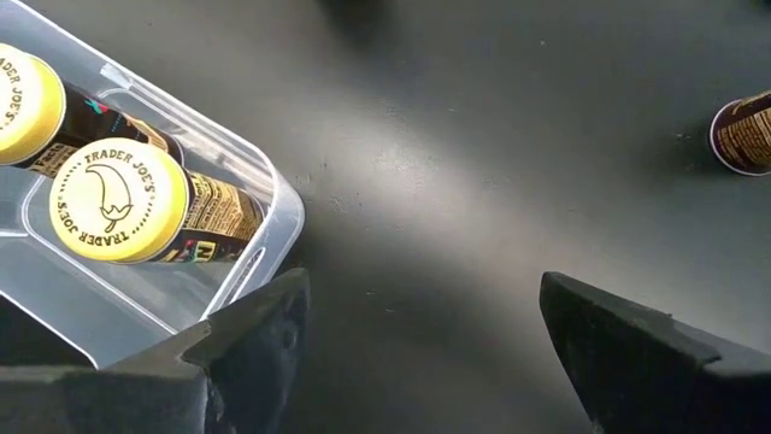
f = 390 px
How far in the gripper's pointing direction does the small white plastic bin at (111, 306) lie beyond the fingertips? Round it.

5 inches

teleop check: sideways distance from claw to the small white plastic bin at (111, 306)? Round it.

Left by 7 inches

